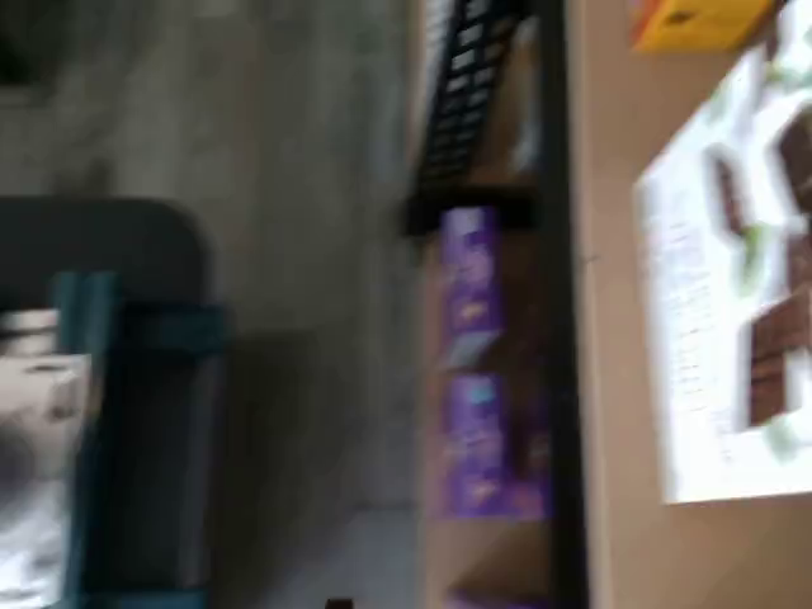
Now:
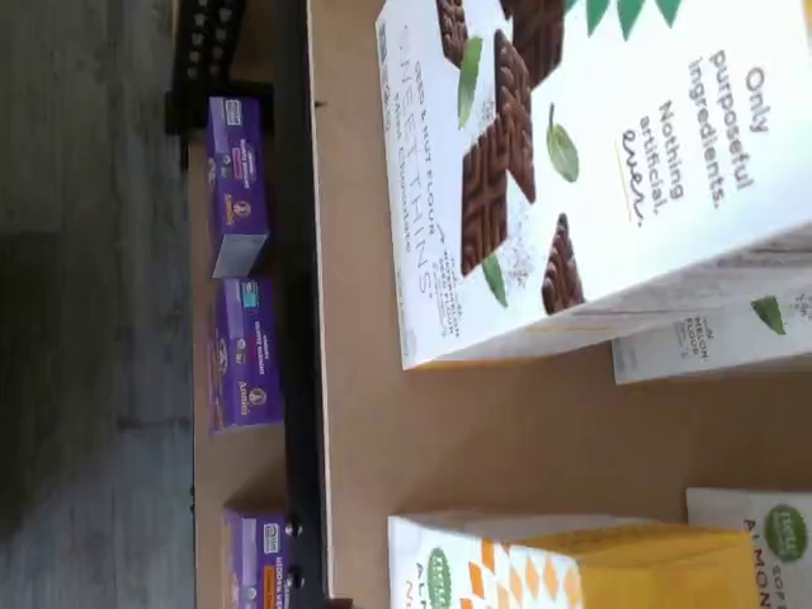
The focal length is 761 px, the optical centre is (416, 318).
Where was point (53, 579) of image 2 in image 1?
out of view
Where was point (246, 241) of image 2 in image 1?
[481, 337]
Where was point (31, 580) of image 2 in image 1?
out of view
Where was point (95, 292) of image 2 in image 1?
[339, 380]
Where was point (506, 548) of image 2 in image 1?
out of view
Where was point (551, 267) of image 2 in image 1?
out of view
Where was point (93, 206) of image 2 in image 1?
[339, 303]
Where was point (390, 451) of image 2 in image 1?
[666, 581]
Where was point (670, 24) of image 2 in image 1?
out of view
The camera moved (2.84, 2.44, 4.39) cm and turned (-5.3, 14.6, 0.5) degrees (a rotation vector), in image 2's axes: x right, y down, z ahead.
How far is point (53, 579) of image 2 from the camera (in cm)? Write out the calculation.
In image 1: out of view, so can't triangulate
Depth by eye ≈ 87.1 cm
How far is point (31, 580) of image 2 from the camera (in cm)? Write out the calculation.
In image 1: out of view, so can't triangulate
Depth by eye ≈ 86.4 cm
